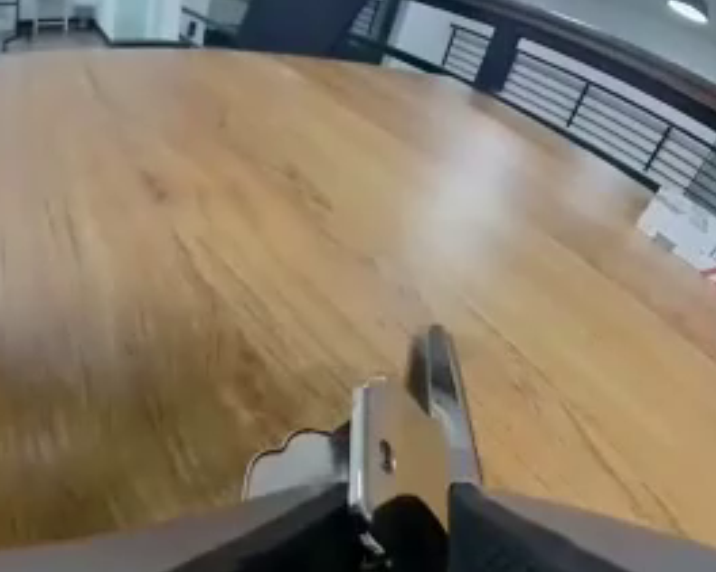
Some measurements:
From the camera's point of view, which is nearer: the surface at 245,33 or the surface at 107,399?
1) the surface at 107,399 2) the surface at 245,33
Answer: 1
Please compare the surface at 682,237 and the surface at 136,307 and say which is nearer to the camera.
1) the surface at 682,237 2) the surface at 136,307
Answer: 2
Depth-wise, the surface at 497,204 or the surface at 660,69: which comes first?
1) the surface at 660,69 2) the surface at 497,204
Answer: 2
Depth estimate for the surface at 419,88, please.
1) 1.089 m 2) 0.714 m
Answer: 2
How far from the surface at 136,307 is the surface at 682,237?
1) 0.535 m 2) 0.255 m 3) 0.122 m
Answer: 1
